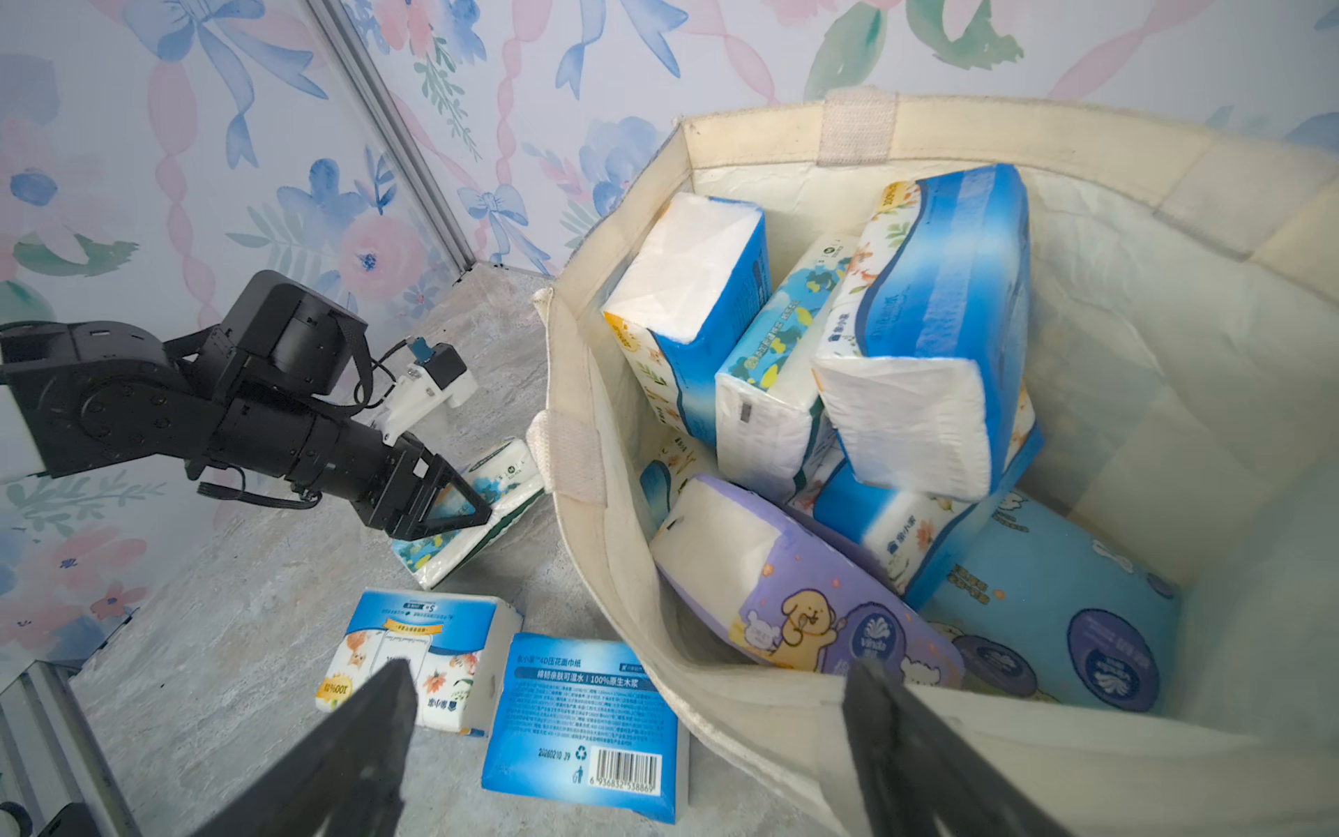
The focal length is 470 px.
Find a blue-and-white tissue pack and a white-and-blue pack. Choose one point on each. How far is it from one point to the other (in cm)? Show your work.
Blue-and-white tissue pack: at (918, 361), depth ≈ 18.8 cm
White-and-blue pack: at (588, 742), depth ≈ 31.4 cm
Difference across the image ≈ 26.8 cm
Depth difference = 31.4 − 18.8 = 12.6 cm
Straight-line distance = √(difference across the image² + depth difference²) = √(26.8² + 12.6²) = 29.6 cm
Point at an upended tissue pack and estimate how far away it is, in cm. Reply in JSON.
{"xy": [1057, 617], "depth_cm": 25.7}
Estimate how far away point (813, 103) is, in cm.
27.1
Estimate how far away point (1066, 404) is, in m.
0.272
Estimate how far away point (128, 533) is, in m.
0.567
